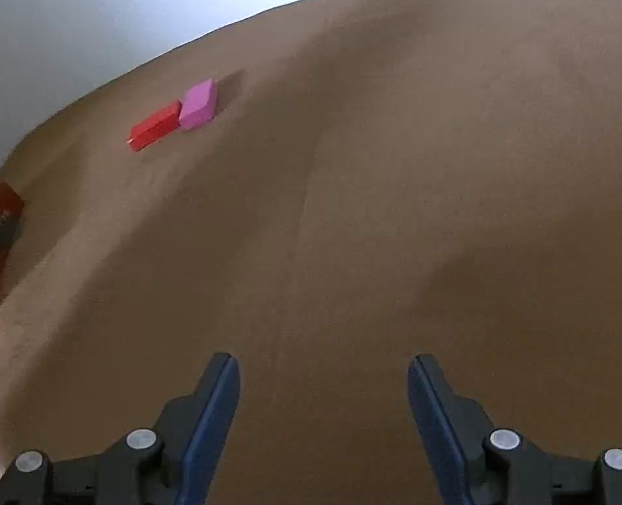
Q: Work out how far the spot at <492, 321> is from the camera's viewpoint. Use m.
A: 0.166 m
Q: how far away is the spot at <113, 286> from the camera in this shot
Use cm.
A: 28.1 cm
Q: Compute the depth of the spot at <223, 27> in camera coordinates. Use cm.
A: 53.1 cm
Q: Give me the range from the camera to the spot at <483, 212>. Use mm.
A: 198 mm
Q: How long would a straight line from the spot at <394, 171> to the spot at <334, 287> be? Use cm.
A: 8.3 cm
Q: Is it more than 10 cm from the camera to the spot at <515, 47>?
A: yes
